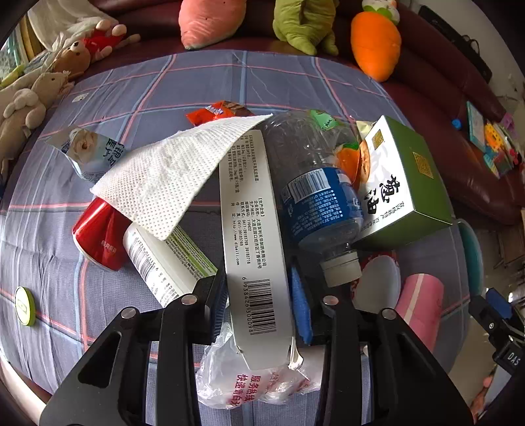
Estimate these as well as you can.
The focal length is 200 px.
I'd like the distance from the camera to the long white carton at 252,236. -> 11.1 cm
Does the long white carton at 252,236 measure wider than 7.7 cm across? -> No
